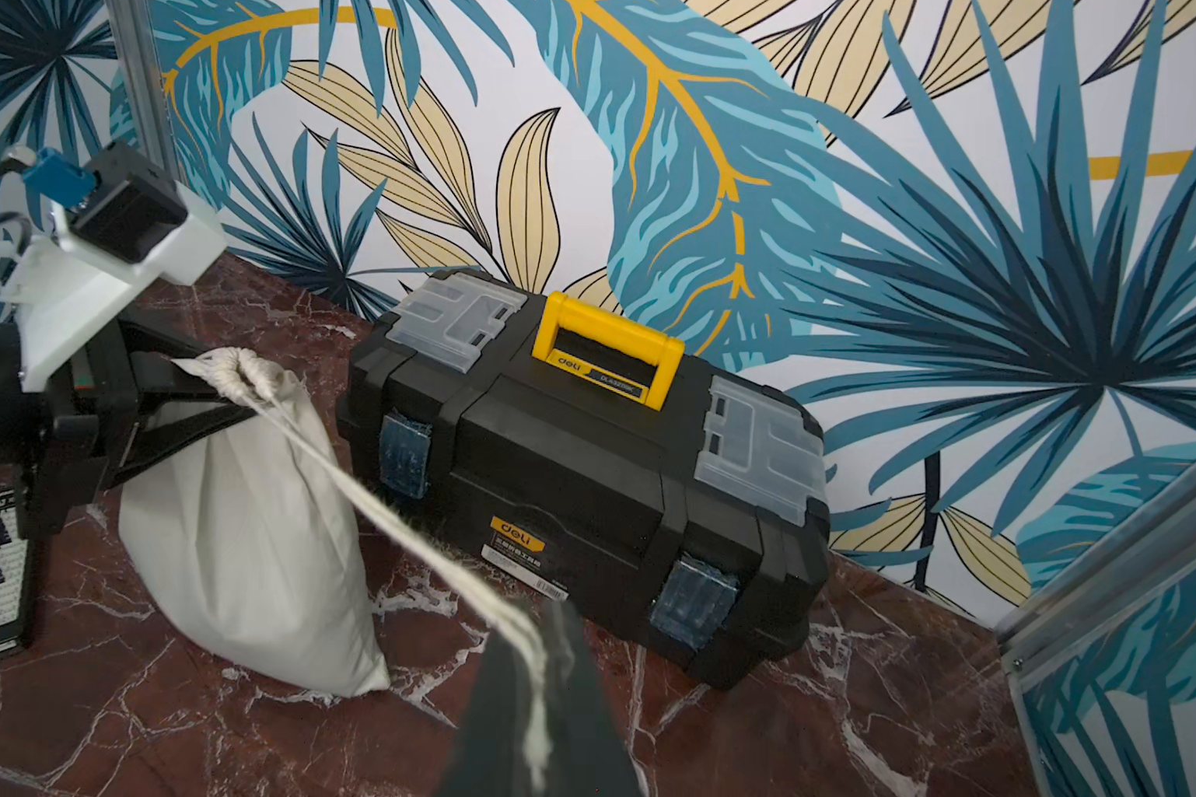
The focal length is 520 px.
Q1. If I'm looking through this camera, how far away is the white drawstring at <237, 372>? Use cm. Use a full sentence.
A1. The scene depth at the white drawstring at <237, 372> is 29.6 centimeters.

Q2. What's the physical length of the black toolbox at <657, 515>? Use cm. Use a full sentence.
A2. At full length, the black toolbox at <657, 515> measures close to 38.8 centimeters.

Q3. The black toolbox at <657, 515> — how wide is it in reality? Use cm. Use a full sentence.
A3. The real width of the black toolbox at <657, 515> is roughly 24.2 centimeters.

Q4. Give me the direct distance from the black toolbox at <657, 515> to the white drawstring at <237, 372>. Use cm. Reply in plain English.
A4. Straight-line distance, the black toolbox at <657, 515> to the white drawstring at <237, 372>: 29.2 centimeters.

